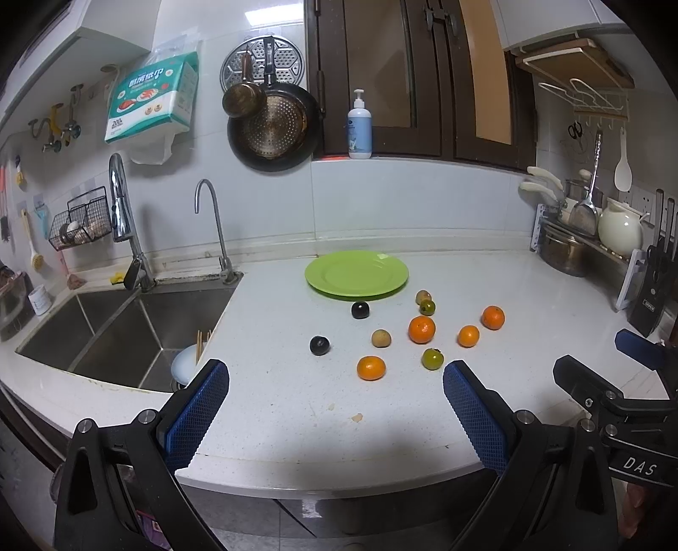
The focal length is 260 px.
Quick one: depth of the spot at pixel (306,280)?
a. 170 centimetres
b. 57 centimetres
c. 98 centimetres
b.
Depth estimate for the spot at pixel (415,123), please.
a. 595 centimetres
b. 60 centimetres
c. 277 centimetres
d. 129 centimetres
b.
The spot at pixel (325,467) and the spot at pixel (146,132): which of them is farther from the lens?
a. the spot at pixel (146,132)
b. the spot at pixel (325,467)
a.
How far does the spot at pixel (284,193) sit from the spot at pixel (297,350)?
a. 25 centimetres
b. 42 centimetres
b.
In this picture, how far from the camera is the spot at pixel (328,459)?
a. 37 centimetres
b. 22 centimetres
b.
